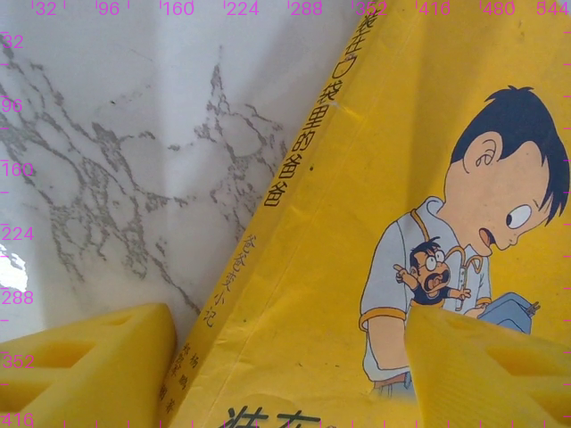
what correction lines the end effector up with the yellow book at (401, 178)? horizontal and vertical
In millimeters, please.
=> right 29, up 36
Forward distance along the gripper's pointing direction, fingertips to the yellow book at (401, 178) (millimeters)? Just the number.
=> 16
